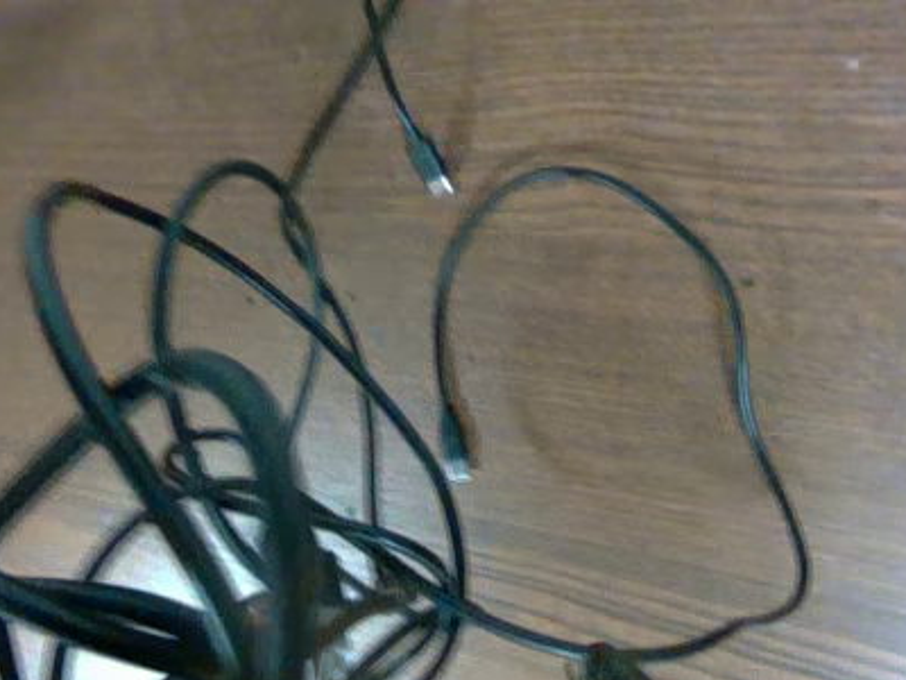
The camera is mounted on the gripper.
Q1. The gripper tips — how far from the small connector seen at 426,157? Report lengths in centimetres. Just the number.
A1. 23.0

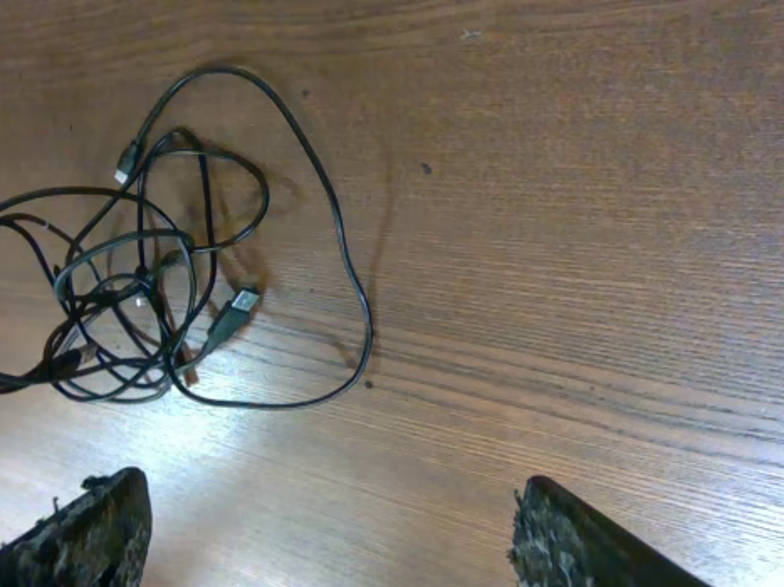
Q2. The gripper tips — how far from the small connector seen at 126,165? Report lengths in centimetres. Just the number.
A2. 29.9

